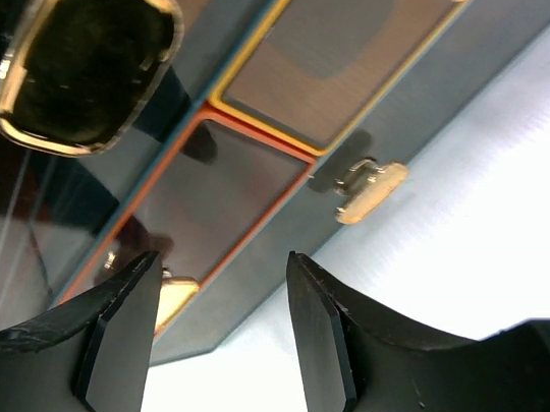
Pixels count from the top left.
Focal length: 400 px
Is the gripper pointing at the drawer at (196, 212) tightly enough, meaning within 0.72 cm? No.
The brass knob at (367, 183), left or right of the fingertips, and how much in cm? 6.6 cm right.
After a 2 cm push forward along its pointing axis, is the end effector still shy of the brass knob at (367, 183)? Yes.
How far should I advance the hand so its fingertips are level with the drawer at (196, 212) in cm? Approx. 1.1 cm.
